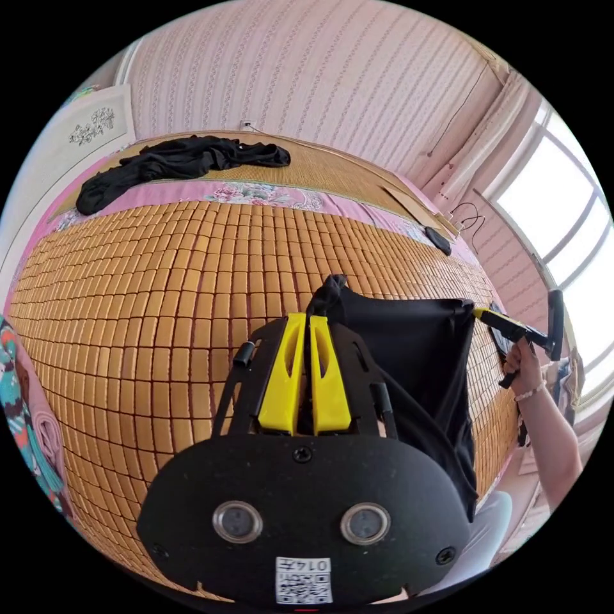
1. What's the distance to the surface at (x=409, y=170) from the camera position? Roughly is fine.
126cm
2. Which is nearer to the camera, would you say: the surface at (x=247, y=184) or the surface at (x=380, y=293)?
the surface at (x=380, y=293)
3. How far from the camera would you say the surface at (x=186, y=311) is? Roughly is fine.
21cm
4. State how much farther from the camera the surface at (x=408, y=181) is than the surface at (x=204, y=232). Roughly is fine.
93cm
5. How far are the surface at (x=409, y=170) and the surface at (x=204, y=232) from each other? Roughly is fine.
197cm
